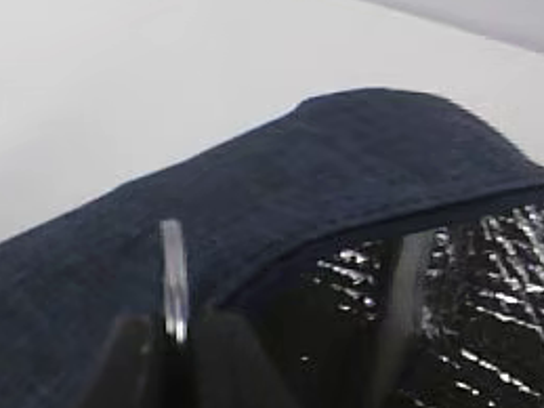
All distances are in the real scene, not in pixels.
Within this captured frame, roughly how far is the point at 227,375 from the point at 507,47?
448 mm

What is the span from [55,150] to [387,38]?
178mm

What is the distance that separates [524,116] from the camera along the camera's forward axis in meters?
0.488

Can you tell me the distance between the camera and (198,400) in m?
0.097

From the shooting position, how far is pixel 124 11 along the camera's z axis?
559 mm

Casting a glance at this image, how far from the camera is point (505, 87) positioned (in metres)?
0.501

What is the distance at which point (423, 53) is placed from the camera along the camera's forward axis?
52.1 cm

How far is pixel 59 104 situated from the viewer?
513 mm

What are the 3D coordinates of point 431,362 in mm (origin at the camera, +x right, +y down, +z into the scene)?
(59, 58, 391)

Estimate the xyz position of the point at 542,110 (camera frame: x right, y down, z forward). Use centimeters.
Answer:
(12.5, -4.4, 49.0)

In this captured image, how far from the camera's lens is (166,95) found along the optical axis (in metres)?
0.512

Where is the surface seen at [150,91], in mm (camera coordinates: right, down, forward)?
(-61, -57, 515)

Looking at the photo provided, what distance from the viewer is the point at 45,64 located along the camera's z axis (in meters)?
0.534

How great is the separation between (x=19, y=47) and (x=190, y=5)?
0.313 ft

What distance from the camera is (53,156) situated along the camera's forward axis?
1.601 ft
